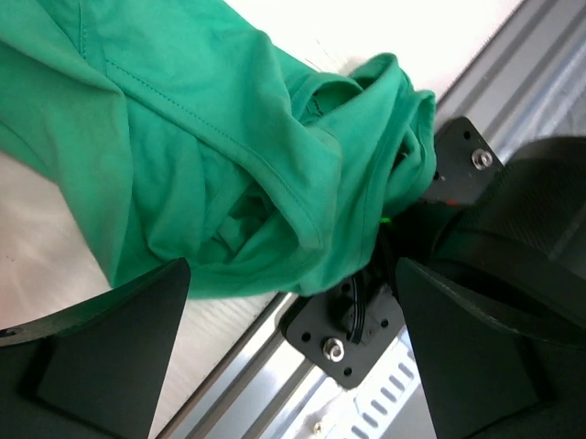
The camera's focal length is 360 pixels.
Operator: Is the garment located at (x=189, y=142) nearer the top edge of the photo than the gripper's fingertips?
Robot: yes
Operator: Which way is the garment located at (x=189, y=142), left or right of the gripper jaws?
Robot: left
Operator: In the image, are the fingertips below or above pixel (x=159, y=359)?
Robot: above
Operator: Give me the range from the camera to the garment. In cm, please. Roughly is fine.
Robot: 18 centimetres
